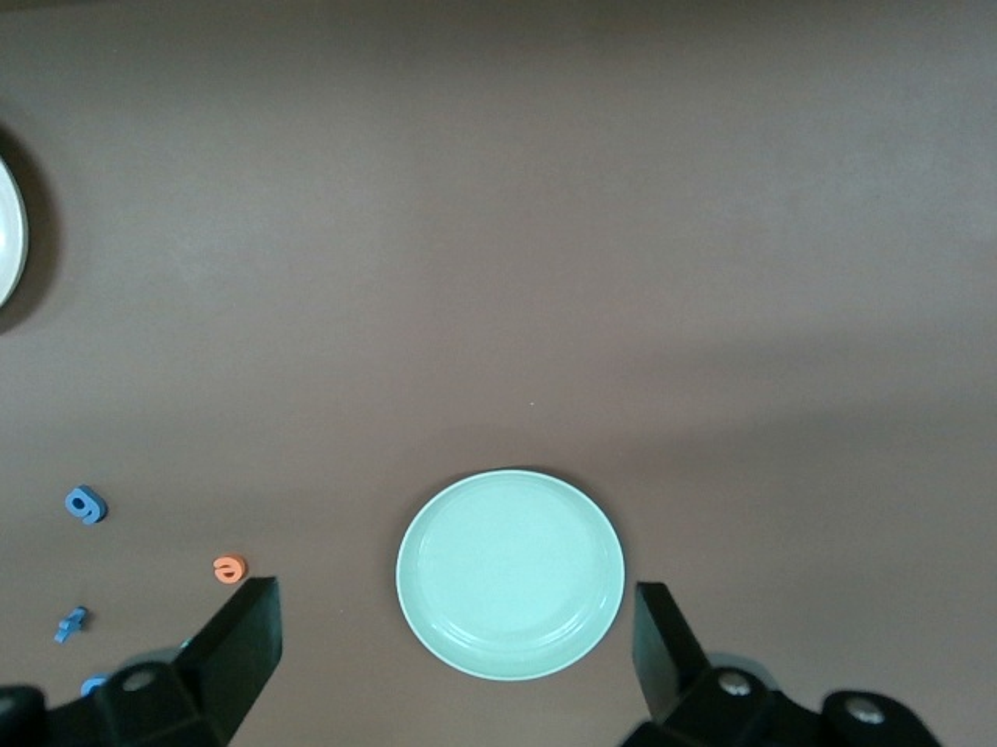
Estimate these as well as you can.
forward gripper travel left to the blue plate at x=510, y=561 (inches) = 14
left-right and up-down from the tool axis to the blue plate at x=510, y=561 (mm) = right: 21, then down: 150
